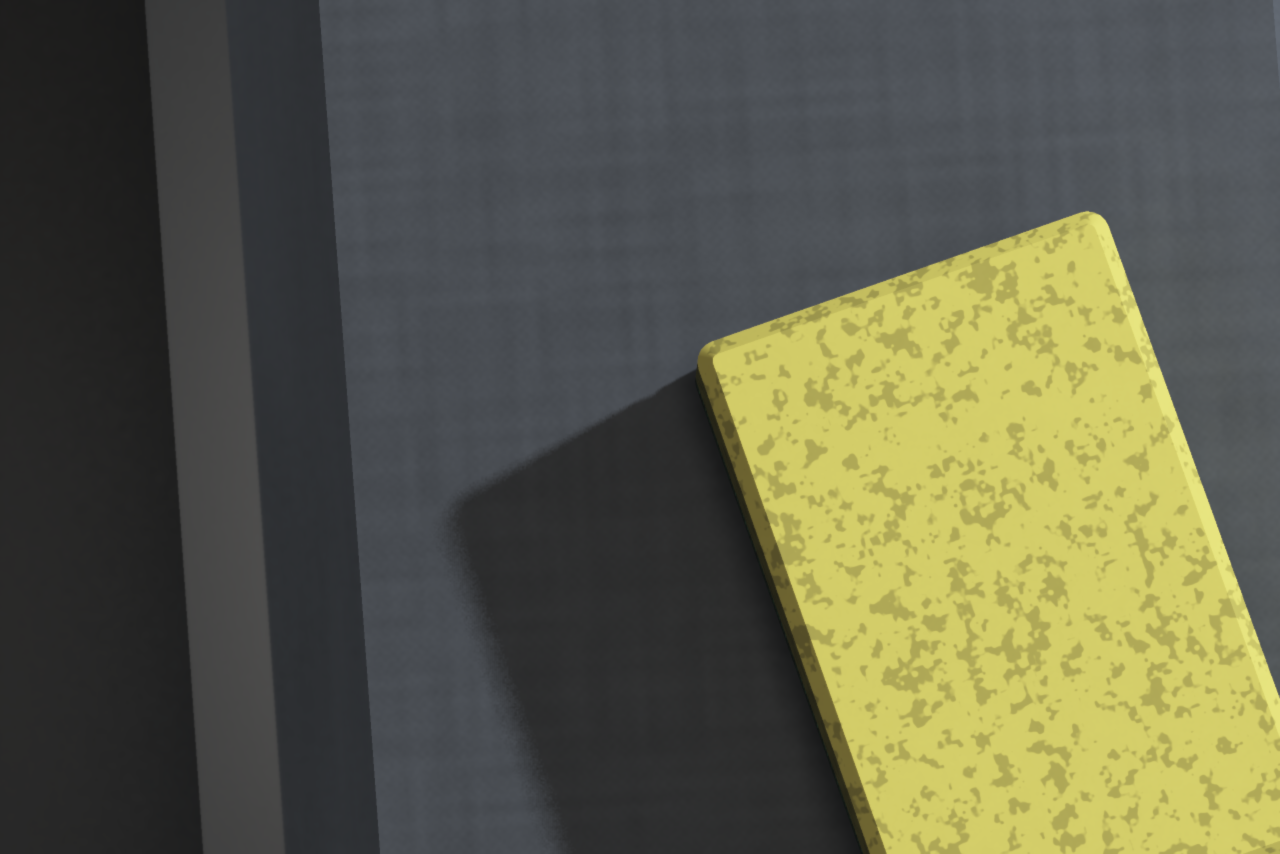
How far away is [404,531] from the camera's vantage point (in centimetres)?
64.2

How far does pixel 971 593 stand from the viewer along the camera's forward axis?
0.611 metres

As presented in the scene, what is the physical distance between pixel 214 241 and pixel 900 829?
17.1 centimetres

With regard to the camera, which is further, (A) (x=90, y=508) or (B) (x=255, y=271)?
(A) (x=90, y=508)

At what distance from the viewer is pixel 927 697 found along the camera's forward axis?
61.0 centimetres

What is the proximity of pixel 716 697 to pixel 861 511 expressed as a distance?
0.043 m

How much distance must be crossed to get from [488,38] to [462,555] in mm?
73

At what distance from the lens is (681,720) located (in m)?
0.640

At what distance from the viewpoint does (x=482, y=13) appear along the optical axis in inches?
25.51

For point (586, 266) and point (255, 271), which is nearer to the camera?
point (255, 271)

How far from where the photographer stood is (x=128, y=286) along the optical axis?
0.642 m

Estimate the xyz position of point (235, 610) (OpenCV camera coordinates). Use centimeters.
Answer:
(-4.1, 1.9, 47.1)

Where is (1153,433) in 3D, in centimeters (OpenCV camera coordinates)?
(6.8, 0.1, 61.3)

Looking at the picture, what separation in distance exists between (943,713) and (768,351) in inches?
2.10

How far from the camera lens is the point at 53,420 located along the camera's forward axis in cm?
64.0

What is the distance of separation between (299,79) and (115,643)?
0.093 metres

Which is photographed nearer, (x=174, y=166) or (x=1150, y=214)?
(x=174, y=166)

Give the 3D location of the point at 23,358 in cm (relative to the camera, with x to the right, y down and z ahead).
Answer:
(-8.6, -1.0, 64.1)

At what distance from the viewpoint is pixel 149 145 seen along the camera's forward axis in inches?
25.33

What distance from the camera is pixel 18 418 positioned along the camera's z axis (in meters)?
0.640

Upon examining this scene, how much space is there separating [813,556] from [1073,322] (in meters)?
0.047
